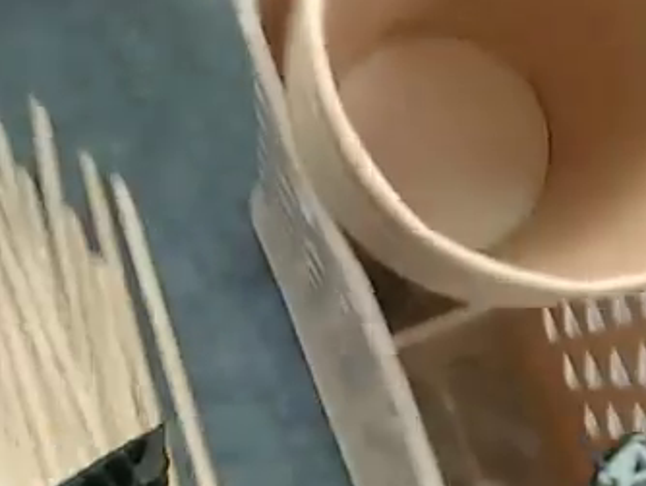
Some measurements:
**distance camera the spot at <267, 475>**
0.288 m

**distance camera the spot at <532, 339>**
0.299 m

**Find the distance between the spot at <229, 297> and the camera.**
0.293 m

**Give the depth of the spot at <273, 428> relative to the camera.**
0.290 m

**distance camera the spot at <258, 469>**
0.288 m

